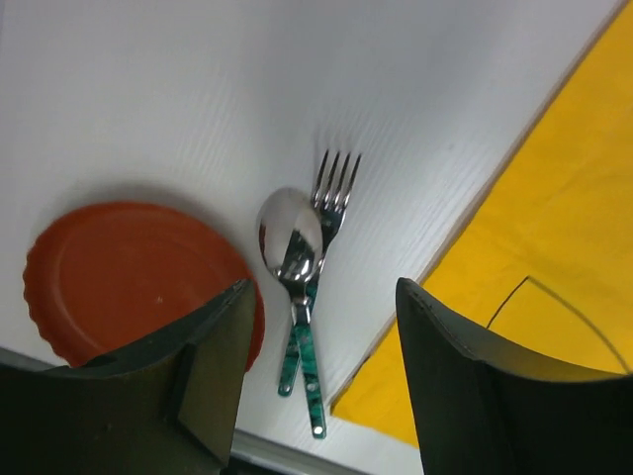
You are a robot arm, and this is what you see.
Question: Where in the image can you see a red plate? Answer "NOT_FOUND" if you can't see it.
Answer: x=129, y=277

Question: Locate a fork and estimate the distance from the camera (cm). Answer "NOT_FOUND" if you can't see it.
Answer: x=330, y=214, 26 centimeters

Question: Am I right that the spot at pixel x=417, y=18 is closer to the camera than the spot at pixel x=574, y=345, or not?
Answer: yes

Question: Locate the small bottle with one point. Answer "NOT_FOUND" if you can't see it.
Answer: NOT_FOUND

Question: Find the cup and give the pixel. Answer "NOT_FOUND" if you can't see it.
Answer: NOT_FOUND

